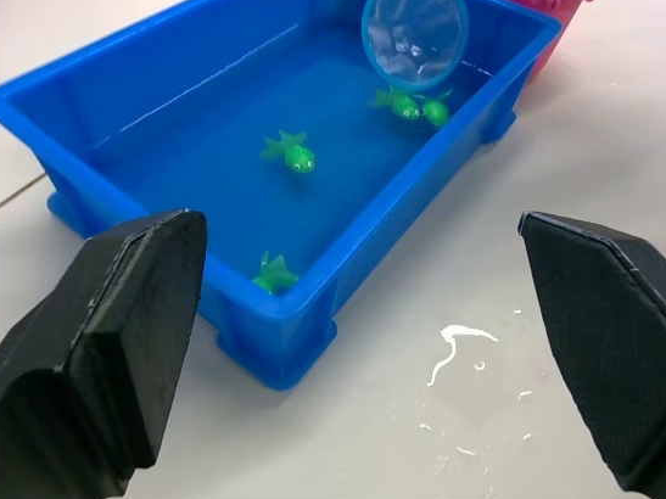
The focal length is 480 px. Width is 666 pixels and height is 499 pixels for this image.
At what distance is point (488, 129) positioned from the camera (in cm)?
31.4

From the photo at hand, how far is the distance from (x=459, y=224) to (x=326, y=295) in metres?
0.118

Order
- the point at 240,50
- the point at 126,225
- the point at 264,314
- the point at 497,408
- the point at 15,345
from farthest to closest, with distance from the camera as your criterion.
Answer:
the point at 240,50 > the point at 497,408 > the point at 264,314 > the point at 126,225 > the point at 15,345

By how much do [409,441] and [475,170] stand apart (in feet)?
0.585

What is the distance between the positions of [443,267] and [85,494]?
222 mm

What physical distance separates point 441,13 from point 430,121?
6.7 centimetres

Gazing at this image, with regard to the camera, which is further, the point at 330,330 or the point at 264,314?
the point at 330,330

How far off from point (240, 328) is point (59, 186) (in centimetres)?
11.4

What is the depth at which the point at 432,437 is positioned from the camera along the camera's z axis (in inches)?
8.15

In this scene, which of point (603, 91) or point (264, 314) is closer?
point (264, 314)

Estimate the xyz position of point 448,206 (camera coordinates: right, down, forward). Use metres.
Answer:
(0.070, -0.026, 0.287)

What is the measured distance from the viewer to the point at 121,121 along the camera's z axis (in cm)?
27.4

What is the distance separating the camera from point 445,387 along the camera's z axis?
8.73 inches

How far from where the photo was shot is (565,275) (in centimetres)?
8.2

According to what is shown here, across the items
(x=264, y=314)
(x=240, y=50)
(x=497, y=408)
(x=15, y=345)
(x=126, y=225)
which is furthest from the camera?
(x=240, y=50)

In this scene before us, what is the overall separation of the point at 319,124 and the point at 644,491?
27.1cm

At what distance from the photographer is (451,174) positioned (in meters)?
0.292

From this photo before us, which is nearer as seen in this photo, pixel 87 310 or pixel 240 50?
pixel 87 310

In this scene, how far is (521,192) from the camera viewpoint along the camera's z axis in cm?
30.0

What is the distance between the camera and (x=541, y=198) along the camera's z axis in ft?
0.987

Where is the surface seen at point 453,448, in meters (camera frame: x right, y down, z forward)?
(0.053, 0.087, 0.205)

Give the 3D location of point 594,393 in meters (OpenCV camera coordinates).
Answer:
(0.042, 0.023, 0.074)

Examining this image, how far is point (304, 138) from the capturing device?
29.4cm
